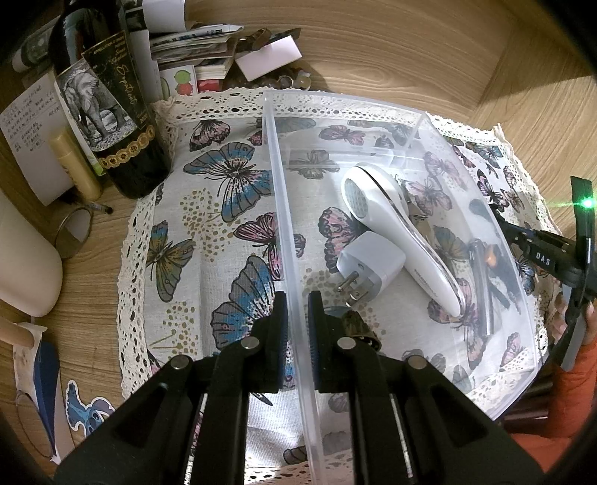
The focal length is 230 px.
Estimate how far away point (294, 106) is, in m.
0.170
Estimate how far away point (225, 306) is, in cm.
14.7
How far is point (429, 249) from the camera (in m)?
0.148
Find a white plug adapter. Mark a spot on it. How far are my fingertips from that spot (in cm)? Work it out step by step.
Where the fingertips would meet: at (297, 300), depth ≈ 13.1 cm
White plug adapter: at (368, 265), depth ≈ 13.4 cm
Ahead = object depth - fingertip depth = 13.4 - 13.1 = 0.3 cm
Right of the fingertips ≈ 4.2 cm
Down from the fingertips ≈ -2.0 cm
Straight-line distance = √(ahead² + right² + down²) = √(0.3² + 4.2² + (-2.0)²) = 4.7 cm
